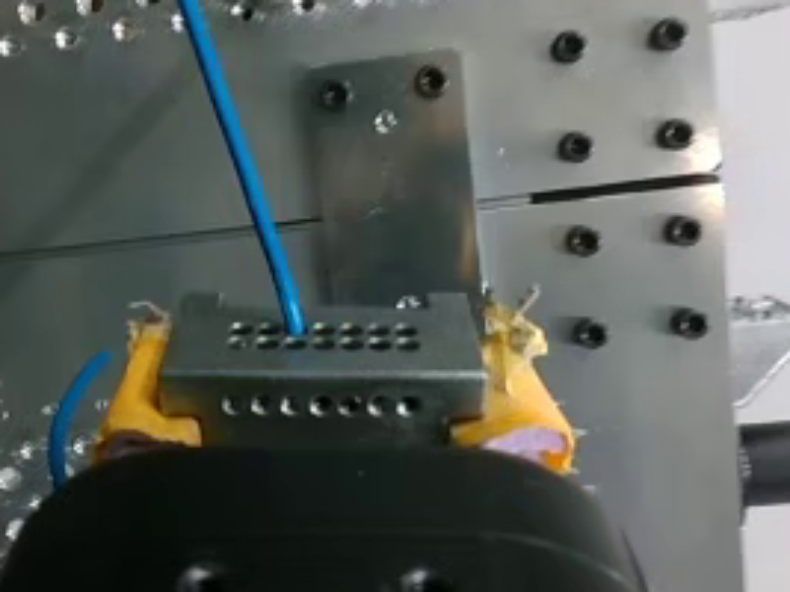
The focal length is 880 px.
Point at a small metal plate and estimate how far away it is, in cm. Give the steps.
Pixel: (392, 173)
Edge pixels: (314, 188), (473, 172)
Span in the image = √((473 − 314)² + (188 − 172)²) = 160 px
Physical span ≈ 5.1 cm
Distance from the camera = focal length × physical span ÷ span in the image = 880 × 5.1 ÷ 160 = 28.1 cm
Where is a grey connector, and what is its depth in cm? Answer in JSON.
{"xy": [321, 362], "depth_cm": 11.9}
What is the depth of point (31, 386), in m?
0.318
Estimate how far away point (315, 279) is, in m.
0.299
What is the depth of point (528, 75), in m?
0.280
